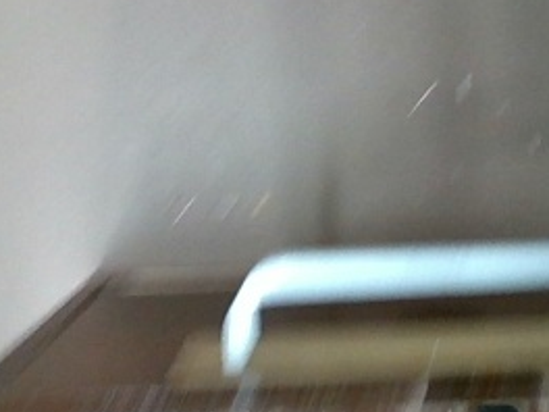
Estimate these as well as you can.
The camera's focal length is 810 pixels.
does the handle @ [466, 275] sit closer to the lens than the surface at [479, 165] does yes
does the surface at [414, 194] sit closer to the lens than the surface at [377, 361] does no
does the surface at [315, 410] sit closer to the lens than the surface at [221, 271] does yes
i need the depth for the surface at [69, 196] 44.8 cm
What distance separates the surface at [354, 34] from the camera? 42.9 cm
I'm wondering how far the handle @ [466, 275] is from the surface at [377, 361]. 5.6 cm
Find the distance between the surface at [354, 34] and the surface at [221, 271]. 14.9 cm
